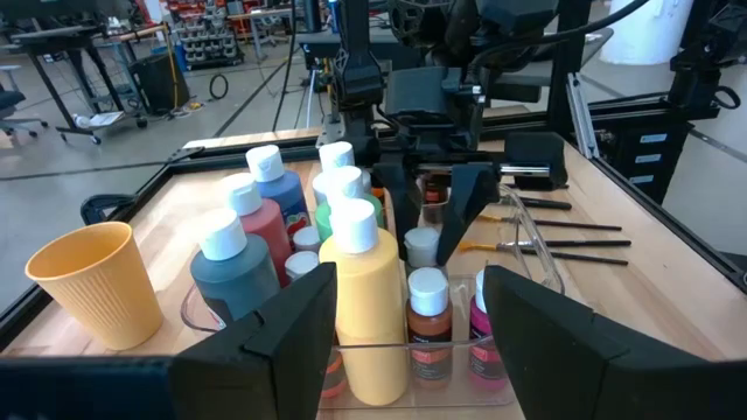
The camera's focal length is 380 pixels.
1. Knock the small brown bottle at (428, 303) into the blue bottle at (278, 181): which way does the blue bottle at (278, 181) go on camera, left or right?
left
2. Suppose something hits the blue bottle at (278, 181) on the side opposite the small brown bottle at (428, 303). Does the blue bottle at (278, 181) move left or right in the image?
right
